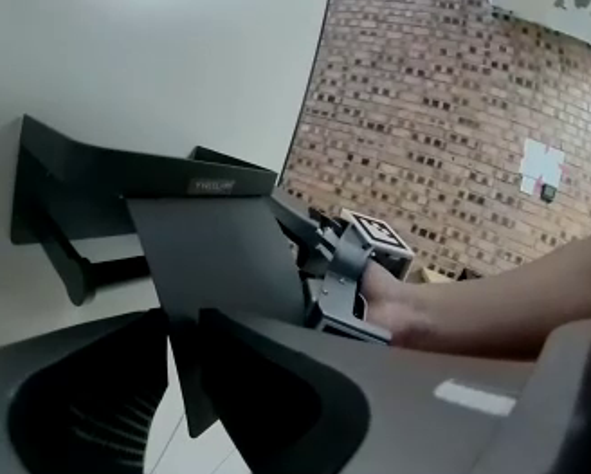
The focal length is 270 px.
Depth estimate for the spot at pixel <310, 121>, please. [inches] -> roughly 88.3 inches
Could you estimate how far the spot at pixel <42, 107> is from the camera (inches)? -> roughly 4.2 inches
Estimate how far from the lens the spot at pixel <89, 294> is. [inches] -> roughly 4.8 inches
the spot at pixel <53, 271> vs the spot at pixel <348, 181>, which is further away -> the spot at pixel <348, 181>
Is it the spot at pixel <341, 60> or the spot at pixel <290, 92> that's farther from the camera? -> the spot at pixel <341, 60>
